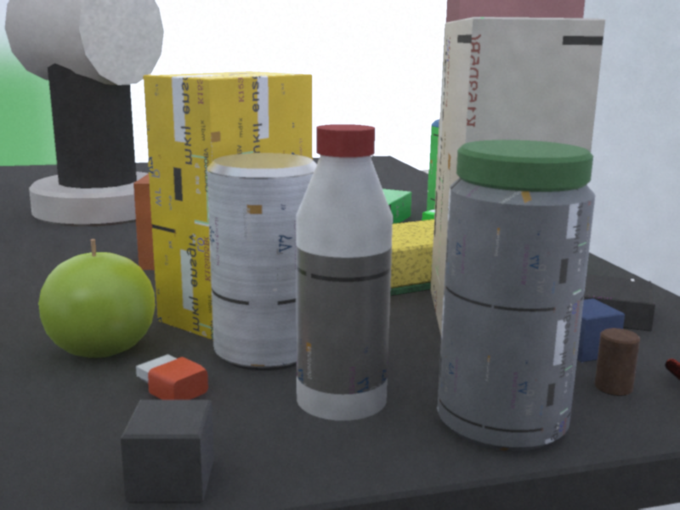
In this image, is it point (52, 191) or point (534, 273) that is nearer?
point (534, 273)

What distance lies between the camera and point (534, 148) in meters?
0.344

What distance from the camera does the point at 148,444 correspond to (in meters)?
0.307

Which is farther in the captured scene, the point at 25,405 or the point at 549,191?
the point at 25,405

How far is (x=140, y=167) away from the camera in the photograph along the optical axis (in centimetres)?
111.5

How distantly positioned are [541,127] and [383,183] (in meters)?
0.630

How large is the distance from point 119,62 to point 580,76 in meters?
0.515

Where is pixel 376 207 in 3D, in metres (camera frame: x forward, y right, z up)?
(0.363, 0.018, 0.023)

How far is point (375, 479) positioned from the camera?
33.5cm

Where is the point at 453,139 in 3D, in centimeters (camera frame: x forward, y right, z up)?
(45.0, 6.9, 7.0)

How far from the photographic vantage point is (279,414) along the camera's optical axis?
39.1 cm

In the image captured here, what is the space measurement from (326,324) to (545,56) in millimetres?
177

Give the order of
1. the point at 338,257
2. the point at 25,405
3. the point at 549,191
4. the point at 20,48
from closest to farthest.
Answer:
1. the point at 549,191
2. the point at 338,257
3. the point at 25,405
4. the point at 20,48

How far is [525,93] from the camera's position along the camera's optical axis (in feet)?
1.260

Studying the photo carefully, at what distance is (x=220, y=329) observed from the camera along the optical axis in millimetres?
443

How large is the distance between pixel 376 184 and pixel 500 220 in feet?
0.233

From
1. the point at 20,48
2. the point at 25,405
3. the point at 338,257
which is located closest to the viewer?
the point at 338,257

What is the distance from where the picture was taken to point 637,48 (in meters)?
1.153

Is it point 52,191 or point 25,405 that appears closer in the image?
point 25,405

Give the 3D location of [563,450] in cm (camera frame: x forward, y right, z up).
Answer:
(36.1, 11.0, -9.6)

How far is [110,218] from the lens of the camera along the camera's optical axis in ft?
2.515

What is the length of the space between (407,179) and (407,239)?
465mm

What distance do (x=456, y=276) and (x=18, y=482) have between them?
21.9 centimetres
